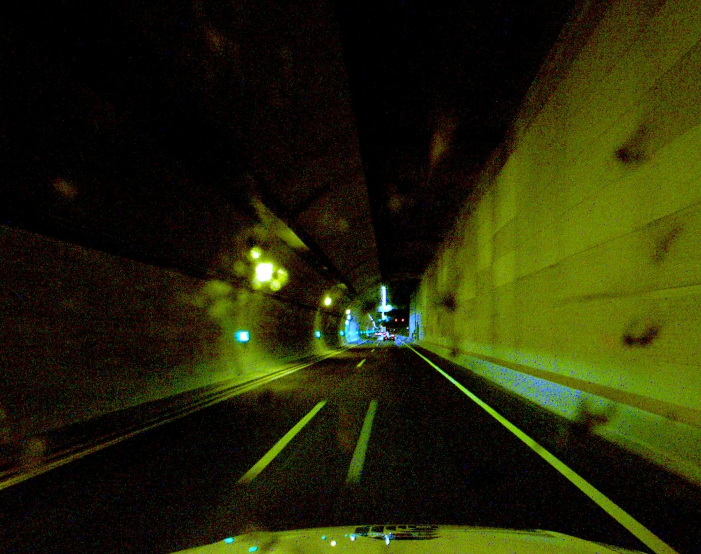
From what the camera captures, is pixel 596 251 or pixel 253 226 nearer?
pixel 596 251

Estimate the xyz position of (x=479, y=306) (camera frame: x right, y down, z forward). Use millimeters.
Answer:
(5719, 1291, 22245)

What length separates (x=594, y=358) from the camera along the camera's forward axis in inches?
369

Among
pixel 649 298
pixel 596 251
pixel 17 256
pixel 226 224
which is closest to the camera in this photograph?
pixel 649 298

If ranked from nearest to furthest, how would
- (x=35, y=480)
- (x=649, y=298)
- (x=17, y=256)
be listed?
(x=35, y=480) → (x=649, y=298) → (x=17, y=256)

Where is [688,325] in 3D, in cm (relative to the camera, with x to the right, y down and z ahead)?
(436, 61, 632)

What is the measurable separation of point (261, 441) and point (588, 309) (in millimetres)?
6595

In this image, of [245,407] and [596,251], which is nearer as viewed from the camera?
[596,251]

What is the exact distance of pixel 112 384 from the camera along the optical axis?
33.7 feet

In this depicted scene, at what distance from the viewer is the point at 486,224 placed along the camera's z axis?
21.3m

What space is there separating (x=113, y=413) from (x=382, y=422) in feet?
16.8

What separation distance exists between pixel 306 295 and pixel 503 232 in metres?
15.6

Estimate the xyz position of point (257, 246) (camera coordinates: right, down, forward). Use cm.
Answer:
(-306, -95, 1813)

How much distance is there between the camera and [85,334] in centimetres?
977

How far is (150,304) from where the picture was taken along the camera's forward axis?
1238cm

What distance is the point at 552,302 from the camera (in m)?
12.1

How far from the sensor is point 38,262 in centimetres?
853

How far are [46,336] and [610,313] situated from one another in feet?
31.0

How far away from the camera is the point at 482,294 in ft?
70.9

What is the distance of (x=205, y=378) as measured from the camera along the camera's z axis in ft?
48.8

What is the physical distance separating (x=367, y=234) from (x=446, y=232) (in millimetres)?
7646

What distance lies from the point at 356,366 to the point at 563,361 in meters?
13.3
